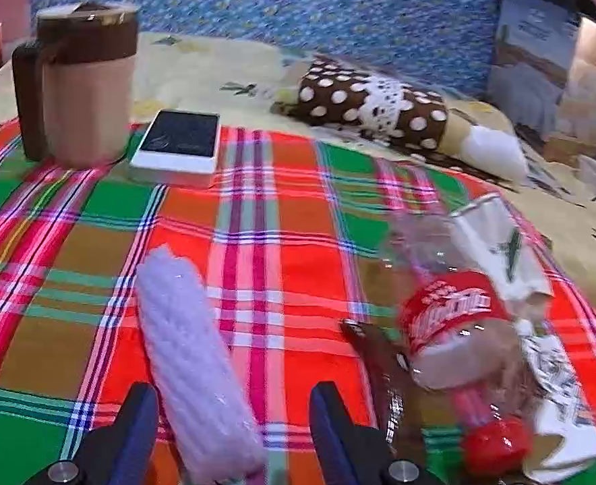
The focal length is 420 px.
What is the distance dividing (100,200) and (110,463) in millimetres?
233

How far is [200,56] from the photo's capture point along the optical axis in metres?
1.024

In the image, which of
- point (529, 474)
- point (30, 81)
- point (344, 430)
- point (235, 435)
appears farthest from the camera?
point (30, 81)

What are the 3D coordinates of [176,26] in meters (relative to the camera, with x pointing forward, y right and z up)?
(1.176, -0.364, 0.709)

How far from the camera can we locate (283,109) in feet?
2.571

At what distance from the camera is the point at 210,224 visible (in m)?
0.272

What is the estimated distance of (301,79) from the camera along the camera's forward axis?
2.458 ft

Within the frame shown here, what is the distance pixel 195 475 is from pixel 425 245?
0.170 m

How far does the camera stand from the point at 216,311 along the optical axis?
0.692ft

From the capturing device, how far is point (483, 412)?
0.518 feet

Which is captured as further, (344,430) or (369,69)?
(369,69)

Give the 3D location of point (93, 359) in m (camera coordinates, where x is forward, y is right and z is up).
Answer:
(0.168, -0.093, -0.053)

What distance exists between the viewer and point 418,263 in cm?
21.6

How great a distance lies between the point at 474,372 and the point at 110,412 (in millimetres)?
162

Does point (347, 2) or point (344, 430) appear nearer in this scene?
point (344, 430)

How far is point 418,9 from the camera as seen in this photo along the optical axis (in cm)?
122.8

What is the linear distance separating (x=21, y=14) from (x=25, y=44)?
123.3 cm

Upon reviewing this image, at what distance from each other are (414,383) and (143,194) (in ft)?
0.711

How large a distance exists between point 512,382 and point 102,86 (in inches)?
12.82

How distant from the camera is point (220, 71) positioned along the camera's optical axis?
3.099 feet

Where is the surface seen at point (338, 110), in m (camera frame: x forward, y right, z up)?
(0.724, 0.078, 0.238)

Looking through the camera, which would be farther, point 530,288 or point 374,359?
point 530,288

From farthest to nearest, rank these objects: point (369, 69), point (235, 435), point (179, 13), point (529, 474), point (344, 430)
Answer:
point (369, 69), point (179, 13), point (529, 474), point (235, 435), point (344, 430)
